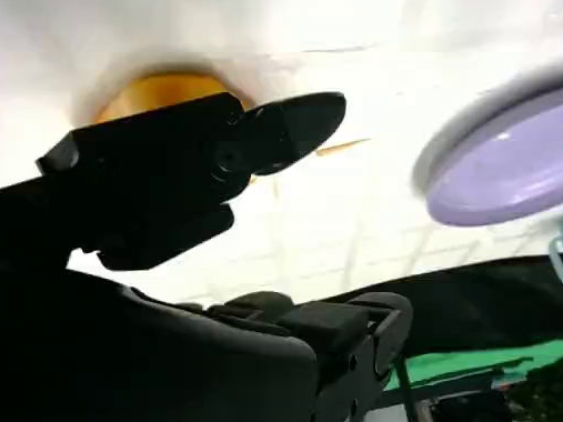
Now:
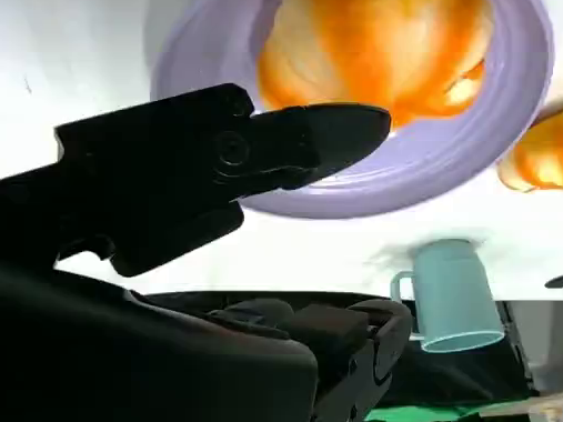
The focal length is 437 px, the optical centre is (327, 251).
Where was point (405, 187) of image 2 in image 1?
out of view
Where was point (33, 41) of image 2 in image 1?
[364, 173]
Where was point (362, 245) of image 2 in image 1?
[521, 225]
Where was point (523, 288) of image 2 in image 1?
out of view
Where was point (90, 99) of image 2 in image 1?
[379, 189]
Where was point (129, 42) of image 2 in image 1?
[411, 160]
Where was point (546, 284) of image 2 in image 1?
out of view
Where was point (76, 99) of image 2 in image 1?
[371, 191]
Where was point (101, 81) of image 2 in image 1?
[389, 180]
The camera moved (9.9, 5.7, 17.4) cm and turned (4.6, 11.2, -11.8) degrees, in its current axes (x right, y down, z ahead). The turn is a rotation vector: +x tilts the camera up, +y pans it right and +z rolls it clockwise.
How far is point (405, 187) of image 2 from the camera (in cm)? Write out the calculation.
In image 1: out of view, so can't triangulate
Estimated depth ≈ 29.9 cm
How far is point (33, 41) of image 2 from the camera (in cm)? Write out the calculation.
In image 1: (364, 173)
Lens distortion: small
With the camera's turn undone = (364, 173) rotated by (-4.6, -11.2, 11.8) degrees = (290, 209)
Parallax in x = 290 − 33 = 257 px
Pixels from centre = 290 − 327 = -37 px
Depth = (focal length × move right − pixels from centre × move ahead) / parallax = (437 × 9.9 − (-37) × 17.4) / 257 = (4326.3 − (-643.8)) / 257 = 4970.1 / 257 = 19.3 cm
